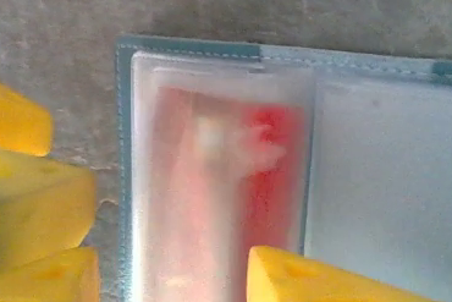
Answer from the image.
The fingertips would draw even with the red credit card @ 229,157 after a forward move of 33 mm.
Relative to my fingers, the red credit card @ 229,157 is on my right.
